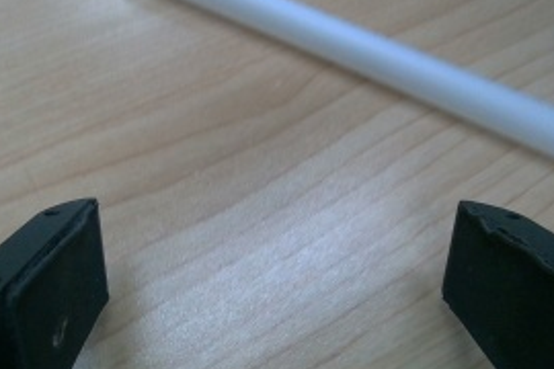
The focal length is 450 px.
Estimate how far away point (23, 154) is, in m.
0.125
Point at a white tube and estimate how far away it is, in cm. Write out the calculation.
Pixel: (450, 87)
Endpoints: (417, 98), (433, 58)
Size in pixels = sqrt((433 - 417)^2 + (98 - 58)^2) = 43 px
Actual size: about 1.3 cm
Distance = focal length * actual size / size in pixels = 450 * 1.3 / 43 = 13.6 cm
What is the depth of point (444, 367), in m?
0.100
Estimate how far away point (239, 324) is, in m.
0.104
